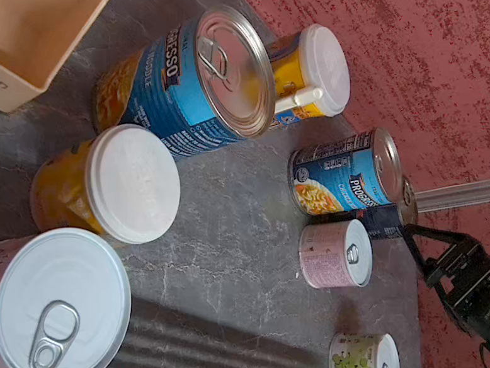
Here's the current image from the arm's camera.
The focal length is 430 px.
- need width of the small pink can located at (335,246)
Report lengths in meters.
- 0.090 m
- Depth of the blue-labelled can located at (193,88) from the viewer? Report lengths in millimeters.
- 260 mm
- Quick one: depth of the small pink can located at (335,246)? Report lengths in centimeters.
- 49.8 cm
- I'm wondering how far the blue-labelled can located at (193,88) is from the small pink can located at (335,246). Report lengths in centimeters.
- 30.4 cm
